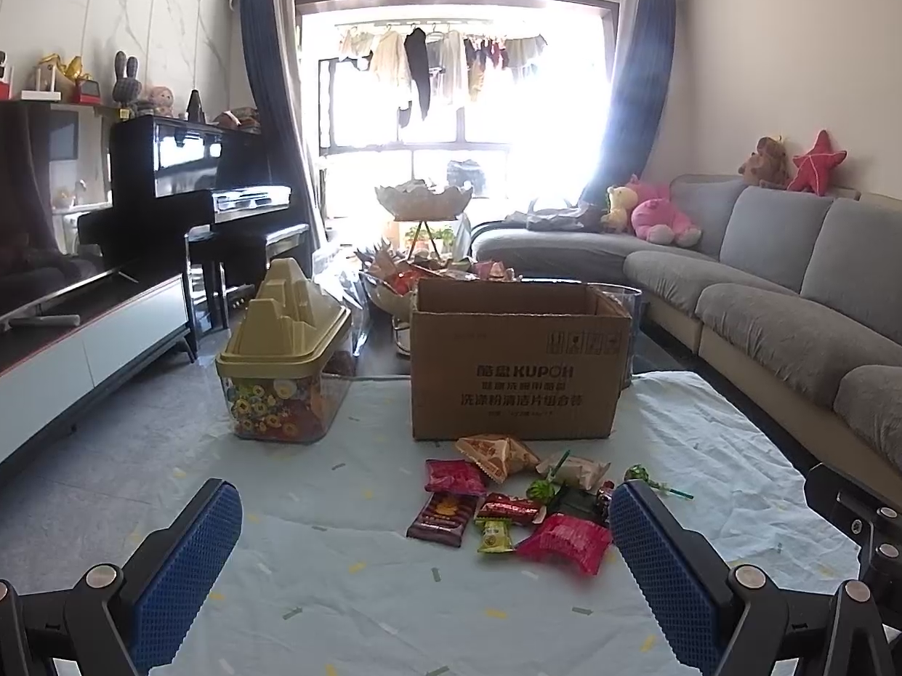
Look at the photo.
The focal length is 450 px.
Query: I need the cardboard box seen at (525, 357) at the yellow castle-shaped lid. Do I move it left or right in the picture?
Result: left
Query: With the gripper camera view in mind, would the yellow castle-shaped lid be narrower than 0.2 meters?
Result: yep
